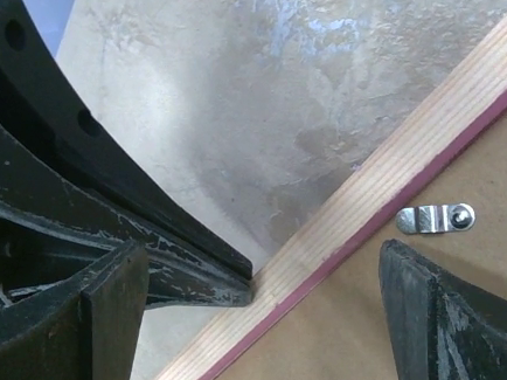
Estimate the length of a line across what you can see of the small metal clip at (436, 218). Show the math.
Physical span ~ 2.3 cm
Edges: (396, 221), (474, 217)
Span in the image = sqrt((474 - 396)**2 + (221 - 217)**2) = 78 px
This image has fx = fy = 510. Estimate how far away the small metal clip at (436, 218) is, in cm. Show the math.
Depth = focal length * physical span / span in the image = 510 * 2.3 / 78 = 15.0 cm
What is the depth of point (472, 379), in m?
0.08
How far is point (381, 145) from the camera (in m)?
0.16
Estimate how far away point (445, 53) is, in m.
0.16
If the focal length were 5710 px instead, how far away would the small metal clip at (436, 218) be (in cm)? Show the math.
Depth = focal length * physical span / span in the image = 5710 * 2.3 / 78 = 168.4 cm
